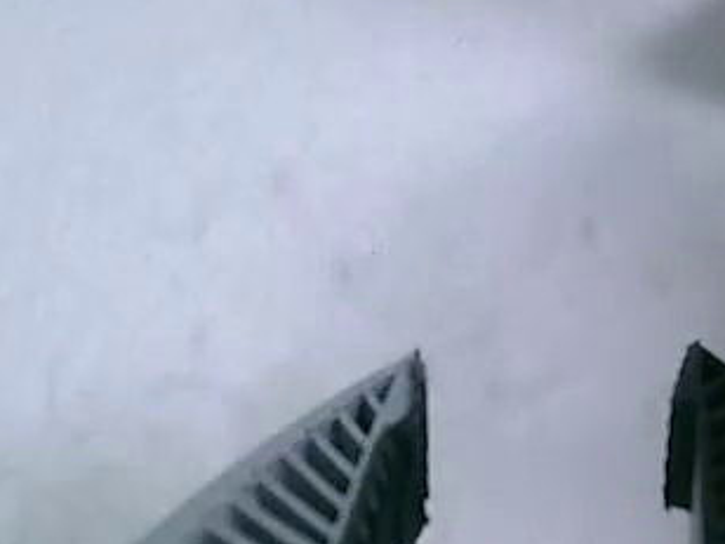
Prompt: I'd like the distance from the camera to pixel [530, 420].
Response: 9.5 in

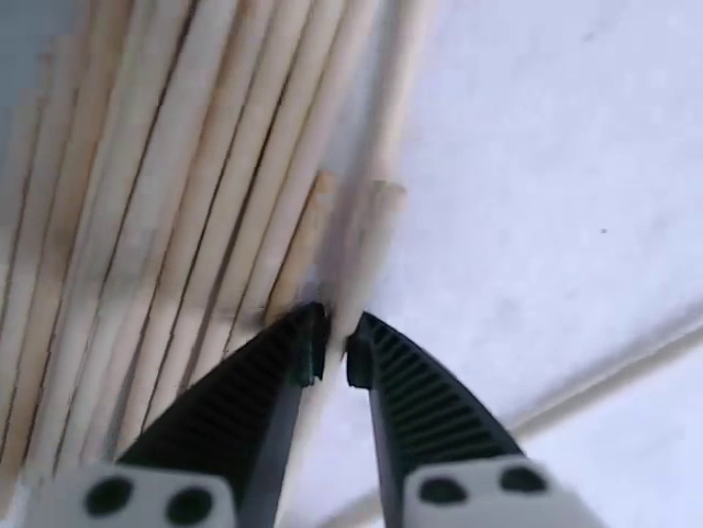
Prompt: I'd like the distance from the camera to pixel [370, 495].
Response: 6.1 in

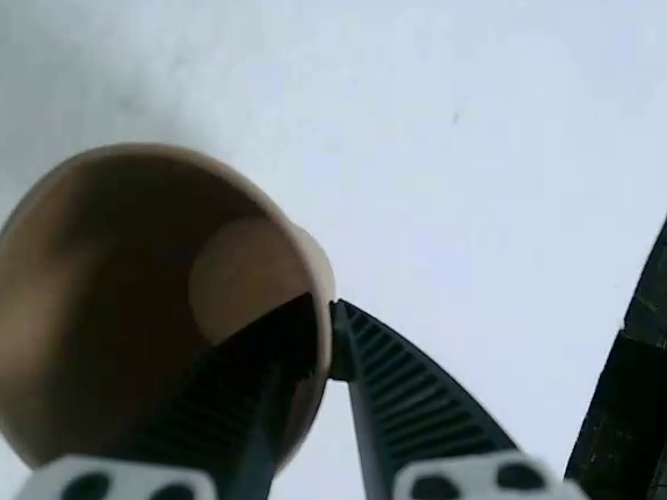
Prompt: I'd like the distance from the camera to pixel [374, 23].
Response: 9.2 in

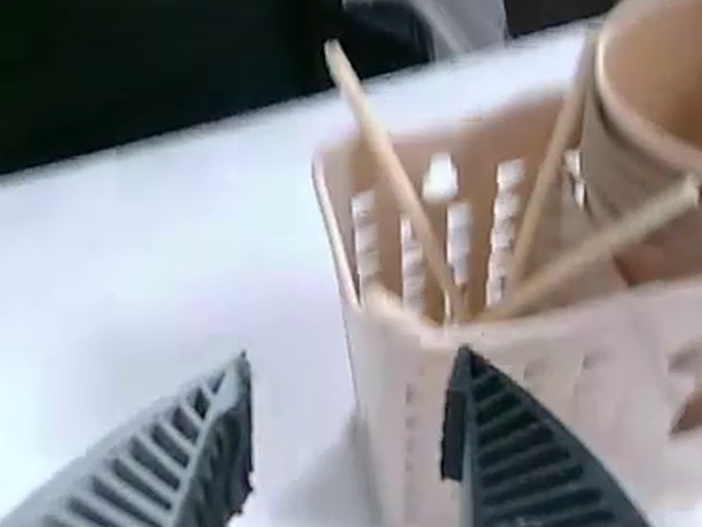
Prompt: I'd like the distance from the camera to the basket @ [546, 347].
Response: 9.1 in

